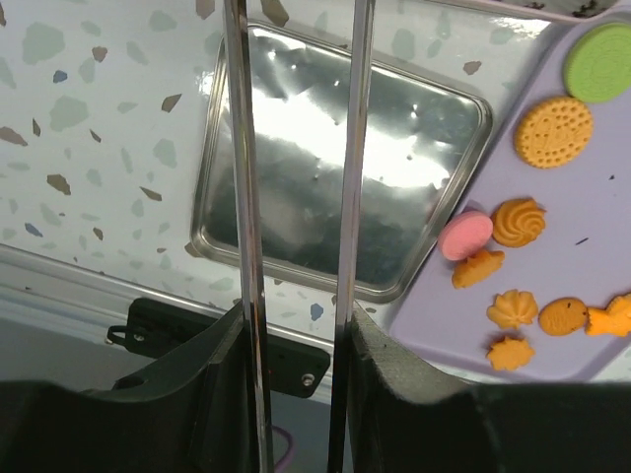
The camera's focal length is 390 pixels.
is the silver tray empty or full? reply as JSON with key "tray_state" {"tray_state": "empty"}
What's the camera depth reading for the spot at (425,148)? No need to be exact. ~273 mm
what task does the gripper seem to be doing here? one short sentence It seems to be moving cookie-like pieces from the purple surface to the metal tray.
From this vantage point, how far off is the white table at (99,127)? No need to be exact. ~273 mm
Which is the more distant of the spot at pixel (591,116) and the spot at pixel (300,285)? the spot at pixel (300,285)
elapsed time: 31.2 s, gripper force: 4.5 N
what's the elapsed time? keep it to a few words 31.2 s elapsed
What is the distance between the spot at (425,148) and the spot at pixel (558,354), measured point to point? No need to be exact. ~262 mm
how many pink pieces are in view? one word One
